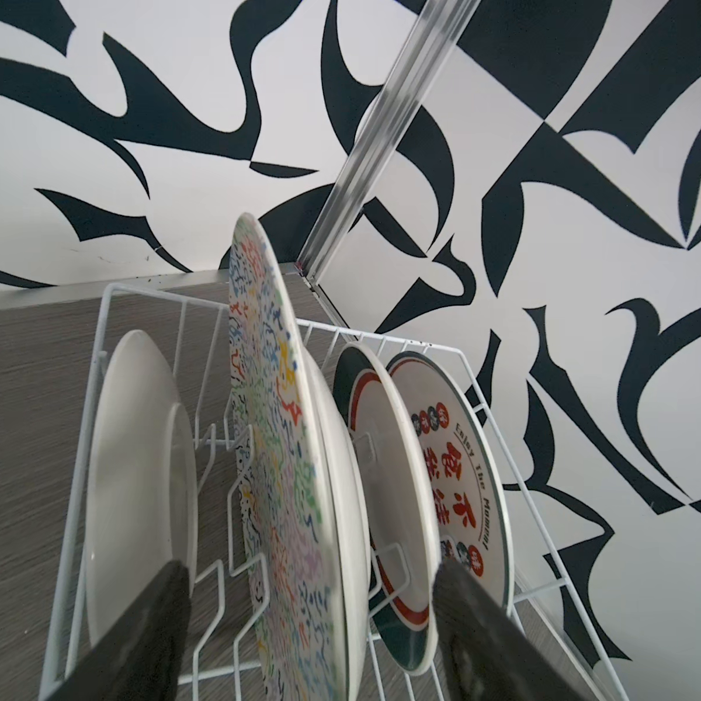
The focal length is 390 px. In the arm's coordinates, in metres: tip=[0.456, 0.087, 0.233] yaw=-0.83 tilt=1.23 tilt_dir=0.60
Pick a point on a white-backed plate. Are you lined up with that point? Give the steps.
White-backed plate: at (138, 474)
Where the gripper would land, going straight down: (176, 678)
Offset right in the picture ~ -0.048 m
Offset up in the picture ~ 0.050 m
Picture right, in the arm's axes = (cos(yaw), sin(yaw)) = (cos(-0.83), sin(-0.83)) = (0.675, -0.738)
Picture up, in the arm's axes = (-sin(yaw), cos(yaw)) = (0.738, 0.675)
Move = offset right * picture right + offset up * picture up = -0.048 * (0.675, -0.738) + 0.050 * (0.738, 0.675) = (0.004, 0.069) m
Target = tip + move = (0.456, 0.087) + (0.004, 0.069) = (0.460, 0.156) m
Distance to move = sqrt(0.004**2 + 0.069**2) = 0.069 m
Lined up (within 0.02 m)? 0.069 >= 0.02, so no
